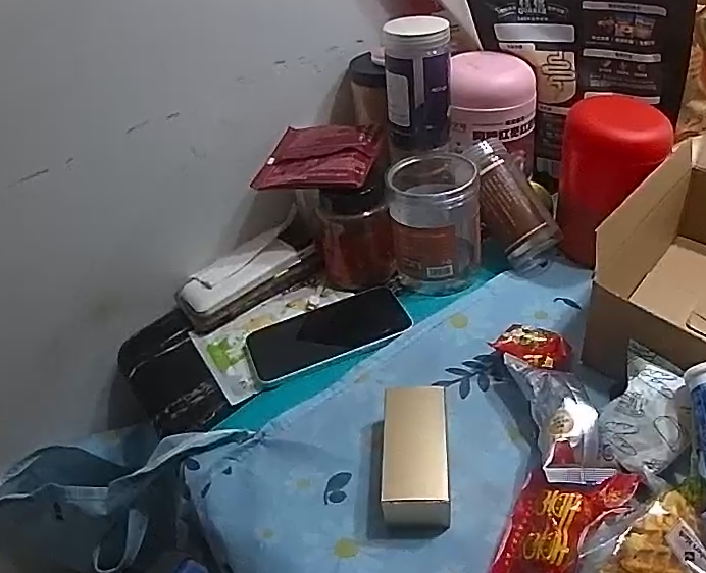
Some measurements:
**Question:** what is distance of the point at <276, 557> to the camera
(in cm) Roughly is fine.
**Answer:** 39cm or so.

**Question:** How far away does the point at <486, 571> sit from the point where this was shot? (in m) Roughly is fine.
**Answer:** 0.36m or so.

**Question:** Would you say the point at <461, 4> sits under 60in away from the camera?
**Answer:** Yes.

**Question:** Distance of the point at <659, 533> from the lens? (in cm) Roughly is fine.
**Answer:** About 31cm from the camera.

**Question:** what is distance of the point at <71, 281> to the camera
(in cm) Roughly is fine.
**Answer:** Estimated at 56cm.

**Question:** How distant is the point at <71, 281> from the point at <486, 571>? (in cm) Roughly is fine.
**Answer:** Looks like 44cm.

